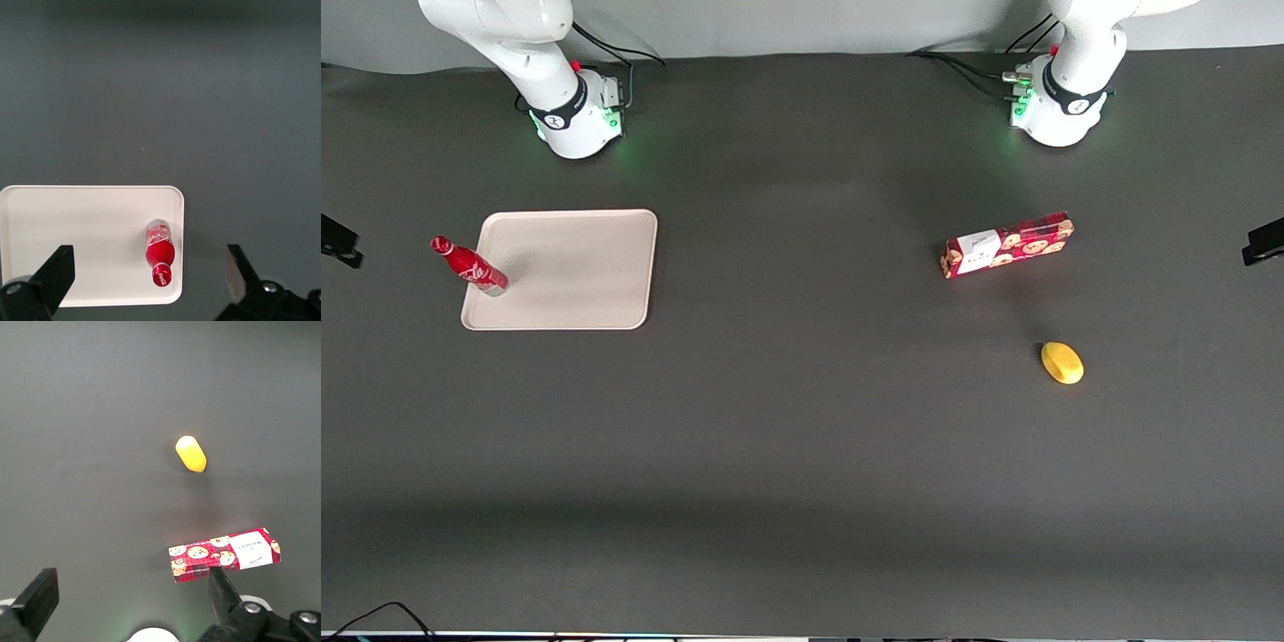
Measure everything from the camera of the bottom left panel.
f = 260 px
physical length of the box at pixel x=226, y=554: 0.240 m
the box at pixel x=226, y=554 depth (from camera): 0.568 m
